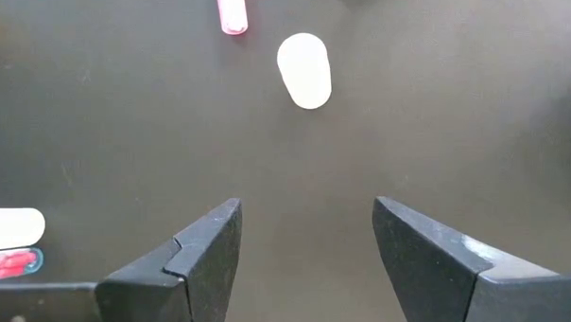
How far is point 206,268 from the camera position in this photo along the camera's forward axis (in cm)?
6.7

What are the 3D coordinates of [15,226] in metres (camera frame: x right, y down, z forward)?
(-0.227, 0.055, 0.256)

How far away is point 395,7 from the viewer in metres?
0.251

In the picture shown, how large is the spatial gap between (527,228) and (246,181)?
0.205 meters

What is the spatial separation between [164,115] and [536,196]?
0.972 ft

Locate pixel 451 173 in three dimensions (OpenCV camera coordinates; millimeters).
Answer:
(121, 9, 223)

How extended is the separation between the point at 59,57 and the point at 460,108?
1.225ft

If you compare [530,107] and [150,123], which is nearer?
[530,107]

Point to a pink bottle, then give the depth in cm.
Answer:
[232,13], 25.9 cm

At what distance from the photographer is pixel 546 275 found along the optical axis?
6.0 cm

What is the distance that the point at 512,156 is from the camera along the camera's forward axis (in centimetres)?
21.7

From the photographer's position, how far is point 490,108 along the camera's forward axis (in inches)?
8.87

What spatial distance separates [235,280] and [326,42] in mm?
207

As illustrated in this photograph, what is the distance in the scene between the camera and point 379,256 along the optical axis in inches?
8.77

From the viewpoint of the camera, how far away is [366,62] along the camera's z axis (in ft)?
0.815

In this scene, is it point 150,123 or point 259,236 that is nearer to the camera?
point 259,236

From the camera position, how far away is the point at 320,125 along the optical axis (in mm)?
247

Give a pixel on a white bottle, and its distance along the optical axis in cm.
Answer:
(305, 69), 19.3 cm

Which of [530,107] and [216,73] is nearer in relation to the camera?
[530,107]
